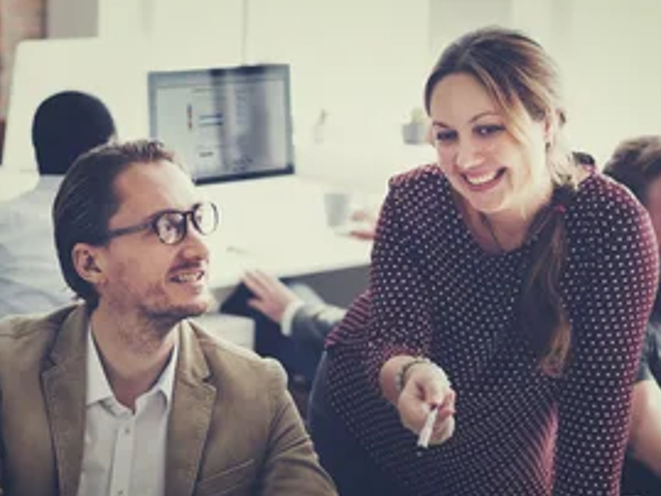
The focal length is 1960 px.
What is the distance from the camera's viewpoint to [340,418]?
3.31 metres

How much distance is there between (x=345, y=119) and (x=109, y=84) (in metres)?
0.93

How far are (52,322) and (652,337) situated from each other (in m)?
1.37

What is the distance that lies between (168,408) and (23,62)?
323cm

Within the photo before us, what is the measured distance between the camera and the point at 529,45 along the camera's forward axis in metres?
3.04

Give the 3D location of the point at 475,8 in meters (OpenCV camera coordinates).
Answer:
(0.42, -0.69, 5.67)

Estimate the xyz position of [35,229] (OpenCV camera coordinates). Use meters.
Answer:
(-0.63, -0.04, 4.22)

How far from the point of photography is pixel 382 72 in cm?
636

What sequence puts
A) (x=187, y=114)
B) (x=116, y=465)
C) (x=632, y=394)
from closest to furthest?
(x=116, y=465) < (x=632, y=394) < (x=187, y=114)

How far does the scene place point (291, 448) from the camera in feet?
8.73

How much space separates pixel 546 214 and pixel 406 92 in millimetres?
3272

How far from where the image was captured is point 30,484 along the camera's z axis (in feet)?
8.30

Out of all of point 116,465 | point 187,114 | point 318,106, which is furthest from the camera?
point 318,106

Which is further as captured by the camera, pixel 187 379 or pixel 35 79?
pixel 35 79

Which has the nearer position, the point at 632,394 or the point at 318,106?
the point at 632,394

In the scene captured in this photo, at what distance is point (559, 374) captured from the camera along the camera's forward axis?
118 inches

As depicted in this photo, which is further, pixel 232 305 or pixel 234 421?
pixel 232 305

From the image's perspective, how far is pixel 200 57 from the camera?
22.6 ft

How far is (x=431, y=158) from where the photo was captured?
597 cm

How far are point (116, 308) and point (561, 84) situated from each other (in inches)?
33.9

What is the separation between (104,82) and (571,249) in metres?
3.08

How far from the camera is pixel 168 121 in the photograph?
5097mm

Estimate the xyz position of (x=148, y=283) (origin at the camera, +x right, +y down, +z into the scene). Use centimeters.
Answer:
(-24, 5, 261)
